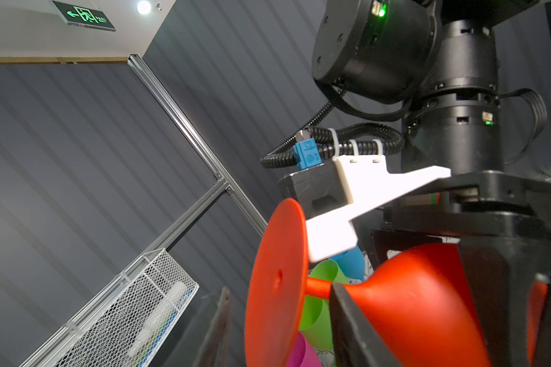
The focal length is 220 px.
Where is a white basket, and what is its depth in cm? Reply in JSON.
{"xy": [123, 340], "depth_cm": 36.4}
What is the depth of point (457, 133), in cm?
13.2
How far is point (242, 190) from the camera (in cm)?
84.4
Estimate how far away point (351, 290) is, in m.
0.117
